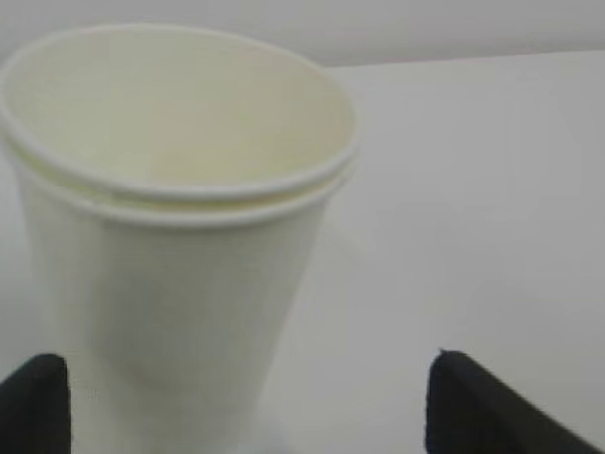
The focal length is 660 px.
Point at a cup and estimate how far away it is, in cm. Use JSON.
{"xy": [135, 244], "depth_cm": 11.1}
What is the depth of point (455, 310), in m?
0.228
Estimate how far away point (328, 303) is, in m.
0.223
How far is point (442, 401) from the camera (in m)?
0.107
